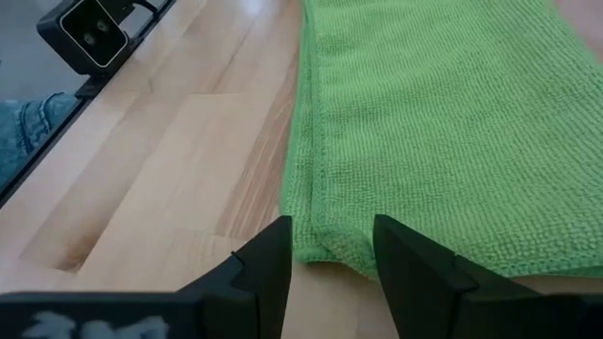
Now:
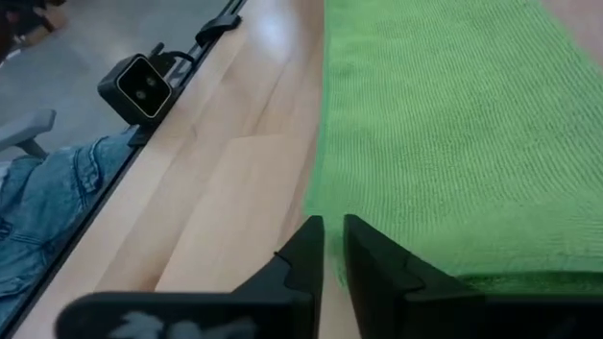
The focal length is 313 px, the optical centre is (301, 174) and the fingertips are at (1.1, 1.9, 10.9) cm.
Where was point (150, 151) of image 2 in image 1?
[99, 104]
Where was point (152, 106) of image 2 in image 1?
[104, 54]
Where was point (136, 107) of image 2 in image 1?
[84, 53]
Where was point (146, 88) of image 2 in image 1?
[96, 33]
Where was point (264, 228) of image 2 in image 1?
[214, 190]
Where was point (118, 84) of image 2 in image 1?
[61, 24]
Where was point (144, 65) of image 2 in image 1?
[95, 7]
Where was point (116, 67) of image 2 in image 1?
[60, 5]
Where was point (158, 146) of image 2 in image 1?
[109, 99]
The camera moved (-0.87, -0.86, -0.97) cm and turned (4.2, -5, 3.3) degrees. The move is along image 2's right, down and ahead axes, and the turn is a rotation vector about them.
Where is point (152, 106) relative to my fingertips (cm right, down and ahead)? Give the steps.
Match in image 1: (104, 54)
Lens distortion: small, but the shift is too small to rely on once the turn is undone
Depth ≈ 28.2 cm
Right of the camera ≈ -13.6 cm
Down from the camera ≈ -6.3 cm
From the fingertips = (right, down, depth) - fingertips = (-13.6, -6.3, 28.2) - (1.1, 1.9, 10.9) = (-14.7, -8.2, 17.3) cm
If I closed now, would that point be between the fingertips? no
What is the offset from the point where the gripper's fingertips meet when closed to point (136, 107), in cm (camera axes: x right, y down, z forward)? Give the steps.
Match in image 1: (84, 53)
Lens distortion: small, but the shift is too small to rely on once the turn is undone
Depth ≈ 27.0 cm
Right of the camera = (x - centre x) · depth / focal length = (136 - 301) · 27.0 / 313 = -14.2 cm
Down from the camera = (y - centre y) · depth / focal length = (107 - 174) · 27.0 / 313 = -5.8 cm
From the fingertips = (right, down, depth) - fingertips = (-14.2, -5.8, 27.0) - (1.1, 1.9, 10.9) = (-15.3, -7.7, 16.1) cm
If I closed now, would that point be between the fingertips? no
